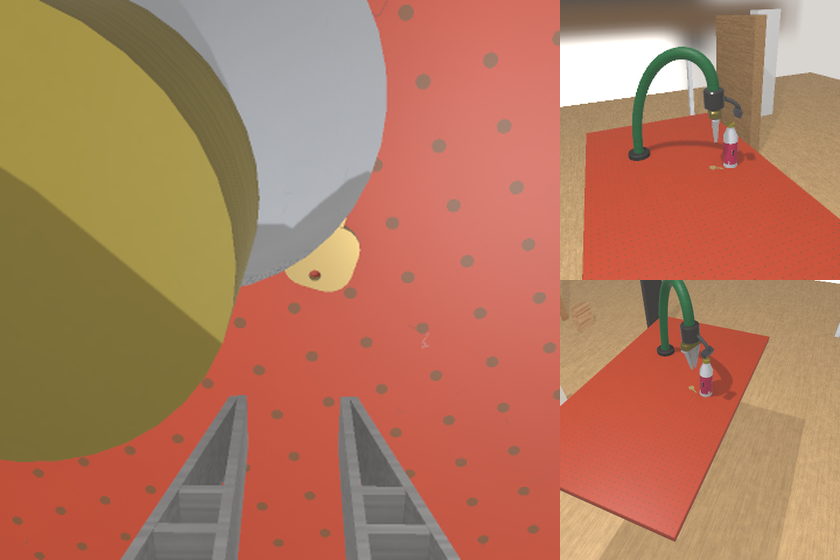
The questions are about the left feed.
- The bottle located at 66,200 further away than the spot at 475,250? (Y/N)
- N.
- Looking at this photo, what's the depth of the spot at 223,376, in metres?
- Roughly 0.247 metres.
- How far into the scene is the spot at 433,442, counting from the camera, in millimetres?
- About 253 millimetres from the camera.
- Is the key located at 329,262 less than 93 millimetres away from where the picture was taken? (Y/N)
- N.
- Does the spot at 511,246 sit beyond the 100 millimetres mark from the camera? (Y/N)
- Y.
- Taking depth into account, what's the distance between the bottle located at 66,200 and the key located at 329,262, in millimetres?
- About 187 millimetres.
